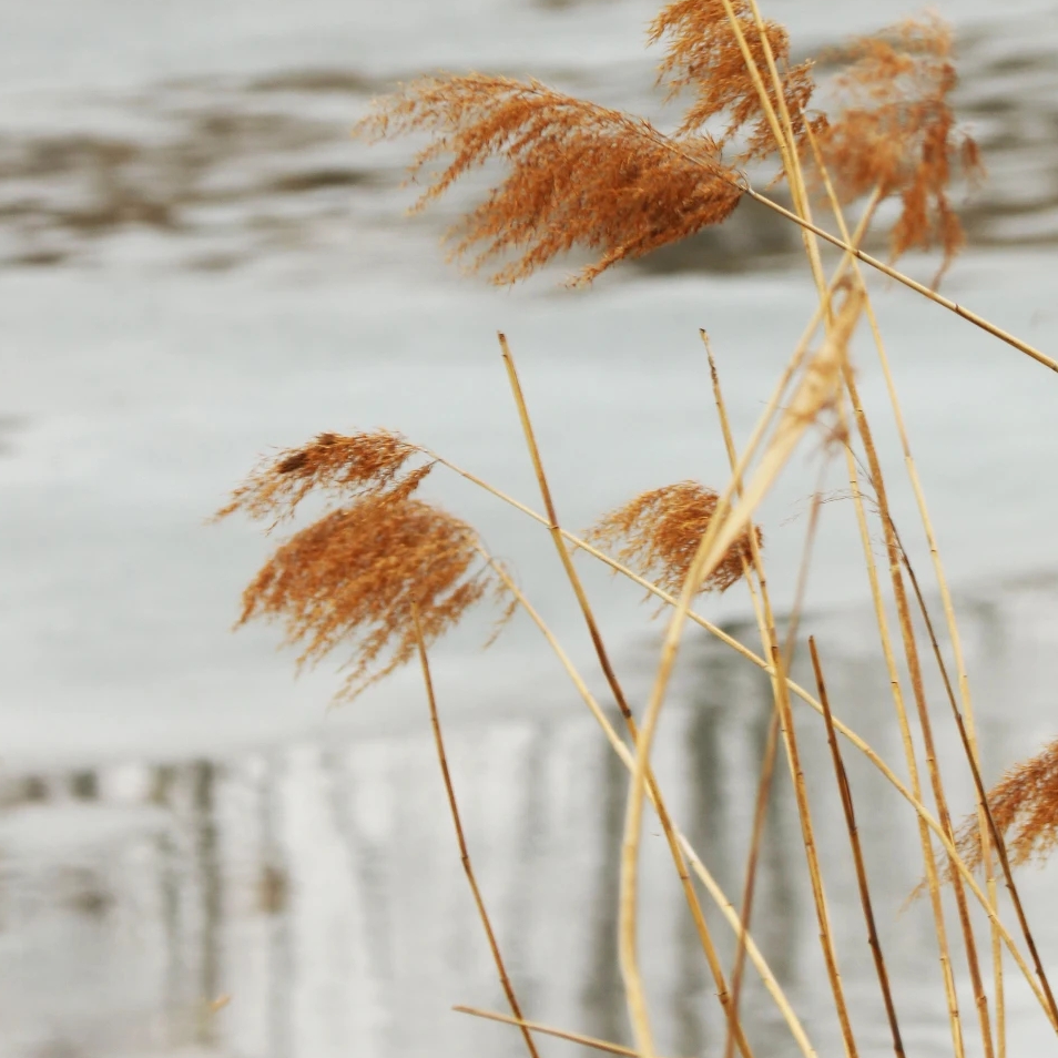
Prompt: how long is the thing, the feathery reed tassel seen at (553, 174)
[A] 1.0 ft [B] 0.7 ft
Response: [B] 0.7 ft

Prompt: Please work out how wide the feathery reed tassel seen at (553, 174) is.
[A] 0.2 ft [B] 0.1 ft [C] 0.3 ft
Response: [C] 0.3 ft

